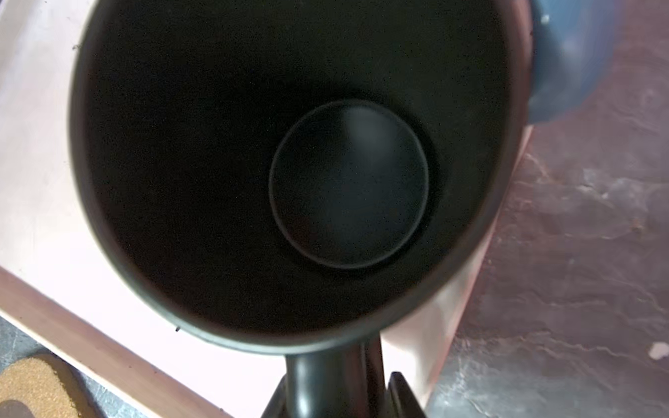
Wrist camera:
> Depth to the spot at pixel (546, 31), please. Tell me briefly.
I'd estimate 6.0 cm.
> In this photo, does the spot at pixel (337, 410) lie less than 10 cm from the point the shot was taken from? Reply YES or NO.
YES
> 20 cm — is the spot at pixel (653, 399) closer than that to the camera? Reply YES or NO.
YES
> How far away does the spot at pixel (539, 348) sit from the point where this was shot? Tell me briefly.
Looks like 13.4 cm.
